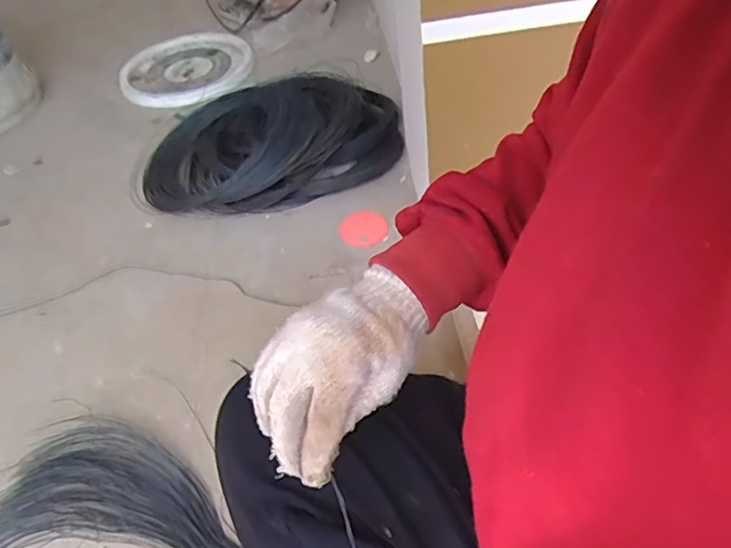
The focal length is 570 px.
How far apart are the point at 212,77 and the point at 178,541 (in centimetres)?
93.8

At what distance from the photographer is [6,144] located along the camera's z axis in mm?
1037

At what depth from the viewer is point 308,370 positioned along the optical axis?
0.33 m

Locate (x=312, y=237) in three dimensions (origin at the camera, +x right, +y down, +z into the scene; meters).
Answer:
(-0.080, -0.055, 0.882)

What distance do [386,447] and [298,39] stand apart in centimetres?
114.5

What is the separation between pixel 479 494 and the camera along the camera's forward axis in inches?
9.85

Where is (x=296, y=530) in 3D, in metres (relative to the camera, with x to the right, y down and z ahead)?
(-0.050, 0.188, 0.422)

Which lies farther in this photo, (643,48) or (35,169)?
(35,169)

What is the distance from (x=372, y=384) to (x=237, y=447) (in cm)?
16.6

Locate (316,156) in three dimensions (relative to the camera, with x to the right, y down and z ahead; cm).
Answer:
(-8.0, -19.4, 95.1)

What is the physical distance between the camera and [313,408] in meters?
0.34

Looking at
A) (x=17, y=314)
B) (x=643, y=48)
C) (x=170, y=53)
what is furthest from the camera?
(x=170, y=53)

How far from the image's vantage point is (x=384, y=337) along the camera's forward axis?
1.126 ft

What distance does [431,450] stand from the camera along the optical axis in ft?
1.52

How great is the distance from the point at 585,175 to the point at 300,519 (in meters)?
0.33

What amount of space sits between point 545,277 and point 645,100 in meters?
0.07

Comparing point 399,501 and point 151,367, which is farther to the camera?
point 151,367

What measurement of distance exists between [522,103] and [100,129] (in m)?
0.76

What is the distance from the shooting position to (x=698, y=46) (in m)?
0.18

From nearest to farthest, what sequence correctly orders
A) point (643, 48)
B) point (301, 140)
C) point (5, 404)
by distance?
1. point (643, 48)
2. point (5, 404)
3. point (301, 140)

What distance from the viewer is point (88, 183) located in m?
1.06

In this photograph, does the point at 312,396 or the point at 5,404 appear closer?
the point at 312,396

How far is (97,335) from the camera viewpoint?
2.635ft
